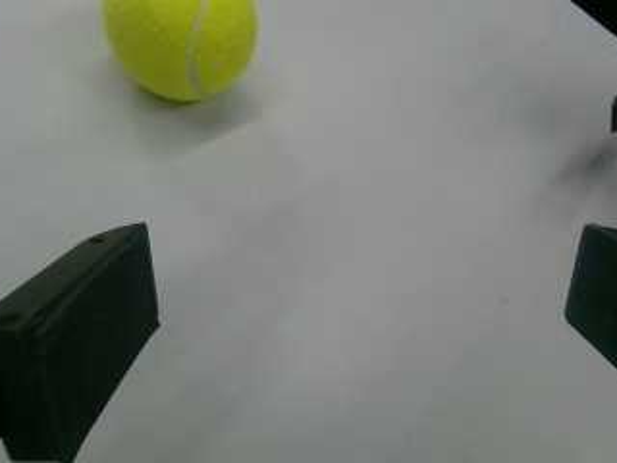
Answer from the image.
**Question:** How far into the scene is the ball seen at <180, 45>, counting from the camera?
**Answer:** approx. 6.6 inches

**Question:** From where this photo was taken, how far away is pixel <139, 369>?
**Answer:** approx. 6.0 inches

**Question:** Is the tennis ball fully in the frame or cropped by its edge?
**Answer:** Cropped

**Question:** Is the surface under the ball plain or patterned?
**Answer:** Plain

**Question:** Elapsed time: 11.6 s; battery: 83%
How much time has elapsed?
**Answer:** 11.6 seconds

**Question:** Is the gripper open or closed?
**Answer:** The gripper is open.

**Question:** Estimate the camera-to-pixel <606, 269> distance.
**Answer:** approx. 3.2 inches

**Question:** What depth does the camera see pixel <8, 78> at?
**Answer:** approx. 7.5 inches

